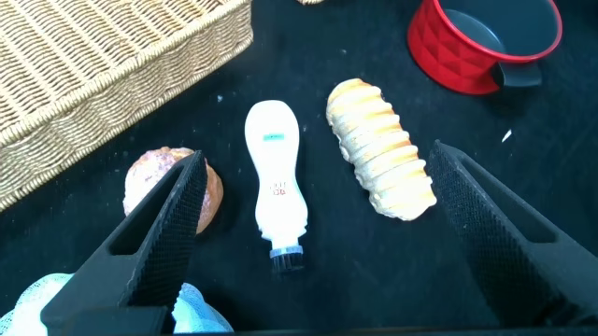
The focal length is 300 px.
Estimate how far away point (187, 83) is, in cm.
30.2
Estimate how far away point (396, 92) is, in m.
0.34
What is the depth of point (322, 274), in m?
0.26
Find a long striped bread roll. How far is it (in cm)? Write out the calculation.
Pixel: (378, 149)
Edge pixels: (340, 84), (417, 215)
Size in pixels = sqrt((417 - 340)**2 + (215 - 84)**2) = 152 px
Actual size ~ 14.3 cm
Distance = focal length * actual size / size in pixels = 300 * 14.3 / 152 = 28.2 cm
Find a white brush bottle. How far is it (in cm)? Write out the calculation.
Pixel: (271, 122)
Edge pixels: (268, 101), (286, 270)
Size in pixels = sqrt((286 - 268)**2 + (270 - 101)**2) = 170 px
Actual size ~ 14.6 cm
Distance = focal length * actual size / size in pixels = 300 * 14.6 / 170 = 25.8 cm
